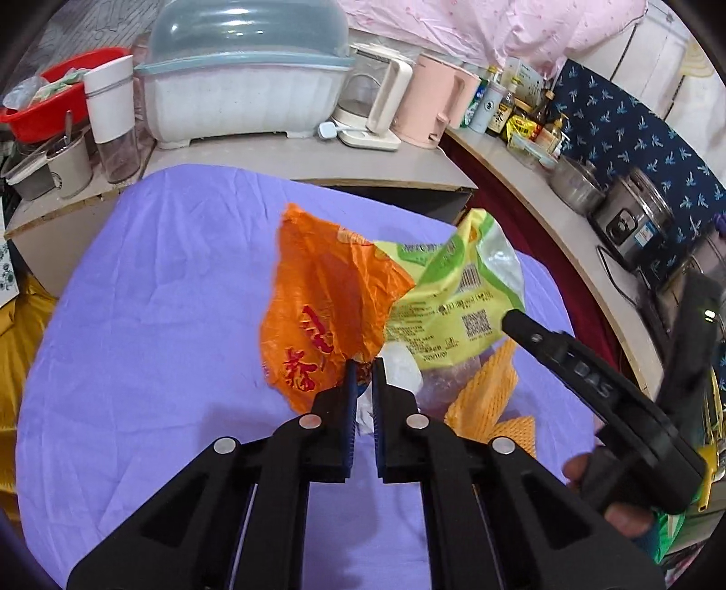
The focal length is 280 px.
Which is farther away in this picture, the covered dish box located at (245, 91) or the purple tablecloth located at (159, 318)? Tell me briefly.
It would be the covered dish box.

Report the depth value at the pink kettle located at (436, 105). Use inches. Tell me briefly.
That's 21.4 inches.

Compare the point at (369, 489) with the point at (188, 268): which one is closer to the camera? Tell me briefly.
It looks like the point at (369, 489) is nearer.

Range to the point at (150, 279) (inches)? Tell me briefly.
About 8.1 inches.

Which object lies further away from the lens, the point at (362, 438) or the point at (335, 95)? Tell me briefly.
The point at (335, 95) sits farther back.

For the log: distance between the point at (362, 438) and the pink kettle located at (436, 105) (inches)? Tell me briefly.
It comes to 27.1 inches.

Estimate the distance from the camera to the yellow-green food package located at (454, 291). Use inches. Tell me briefly.
It's 8.5 inches away.

Is the yellow-orange waffle cloth located at (486, 395) nearer than 4.9 inches to the camera or not?
no

